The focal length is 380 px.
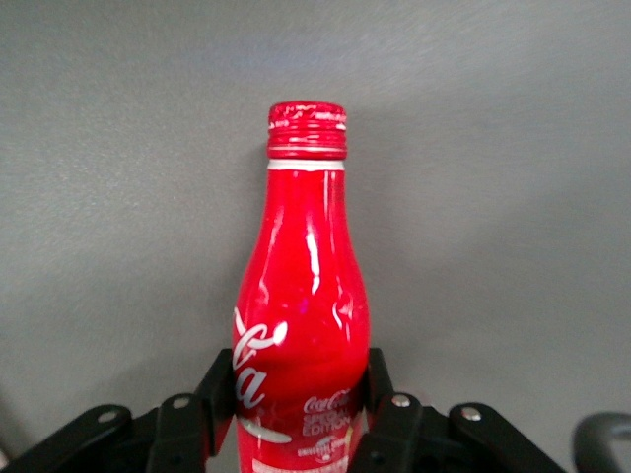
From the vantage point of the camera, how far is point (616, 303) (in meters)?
0.20

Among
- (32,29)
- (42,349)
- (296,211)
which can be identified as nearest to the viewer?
(296,211)

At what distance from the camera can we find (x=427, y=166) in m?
0.18

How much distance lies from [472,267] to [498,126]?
2.66 inches

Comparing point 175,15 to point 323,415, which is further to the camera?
point 175,15

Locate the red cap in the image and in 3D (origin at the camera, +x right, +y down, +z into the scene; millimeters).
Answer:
(308,128), at (-4, -35, 121)

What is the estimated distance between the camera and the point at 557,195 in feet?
0.60

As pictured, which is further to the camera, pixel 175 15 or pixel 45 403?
pixel 45 403

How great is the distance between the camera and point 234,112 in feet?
0.54

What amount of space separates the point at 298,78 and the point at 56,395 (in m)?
0.19

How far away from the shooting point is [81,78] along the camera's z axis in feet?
0.52

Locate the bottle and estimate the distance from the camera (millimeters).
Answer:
(302,295), 123 millimeters

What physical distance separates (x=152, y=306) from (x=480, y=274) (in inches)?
6.23

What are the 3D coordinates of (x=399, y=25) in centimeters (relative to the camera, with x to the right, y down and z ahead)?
(3.5, -9.3, 16.5)

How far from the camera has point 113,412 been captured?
0.338 ft

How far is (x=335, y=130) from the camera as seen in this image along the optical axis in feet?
0.41

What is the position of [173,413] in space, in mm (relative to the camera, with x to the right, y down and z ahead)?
(-39, 47, 101)

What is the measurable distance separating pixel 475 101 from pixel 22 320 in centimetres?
23.1

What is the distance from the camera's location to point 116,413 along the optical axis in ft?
0.34
